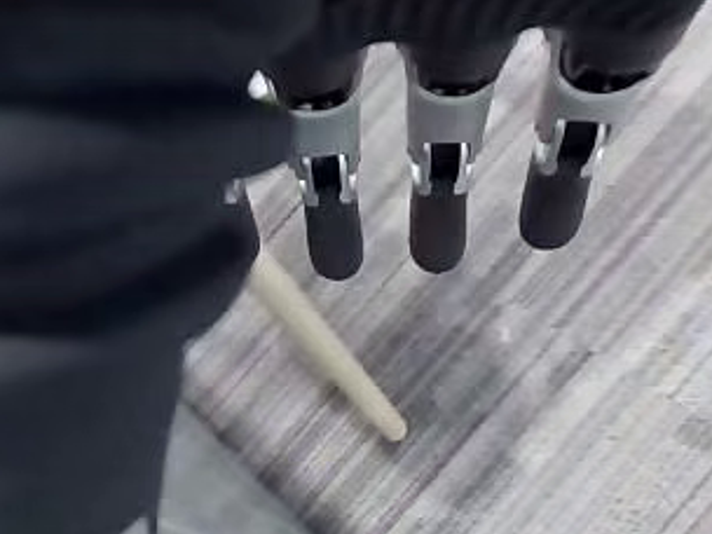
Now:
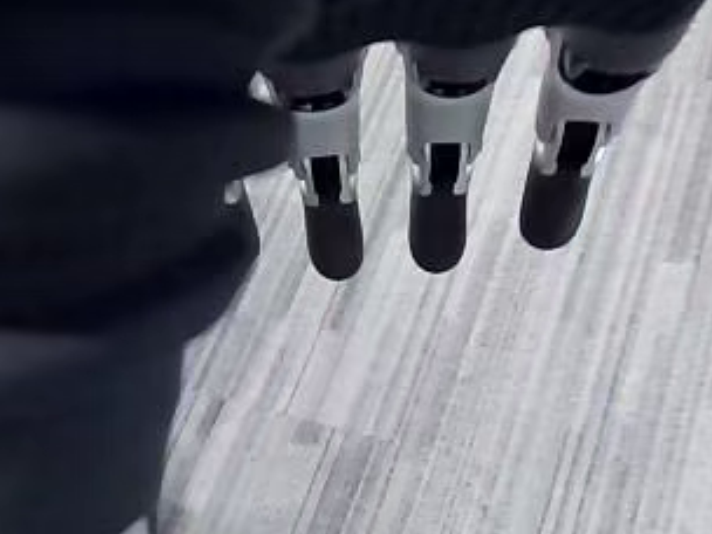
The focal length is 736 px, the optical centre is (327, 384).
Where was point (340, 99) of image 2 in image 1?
on the gripper
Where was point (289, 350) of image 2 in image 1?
[710, 327]
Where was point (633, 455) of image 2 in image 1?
out of view
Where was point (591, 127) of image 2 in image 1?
on the gripper
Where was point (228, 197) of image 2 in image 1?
on the gripper
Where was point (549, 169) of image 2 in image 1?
on the gripper
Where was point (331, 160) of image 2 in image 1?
on the gripper
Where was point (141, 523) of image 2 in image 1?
on the gripper
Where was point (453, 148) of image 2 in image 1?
on the gripper
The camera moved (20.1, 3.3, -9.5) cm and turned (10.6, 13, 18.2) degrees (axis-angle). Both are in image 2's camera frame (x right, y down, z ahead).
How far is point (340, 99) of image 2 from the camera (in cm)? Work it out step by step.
In image 1: it moves with the camera, so can't triangulate
Depth ~ 14.7 cm
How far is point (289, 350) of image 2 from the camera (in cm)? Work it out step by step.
In image 1: (710, 327)
Lens distortion: small
Corrected for the turn = (710, 327) rotated by (-10.6, -13, -18.2) degrees = (505, 379)
Shift in x = 505 - 289 = 216 px
Pixels from centre = 505 - 327 = 178 px
Depth = (focal length * move right - pixels from centre * move ahead) / shift = (736 * 20.1 - 178 * (-9.5)) / 216 = (14793.6 - (-1691)) / 216 = 16484.6 / 216 = 76.3 cm
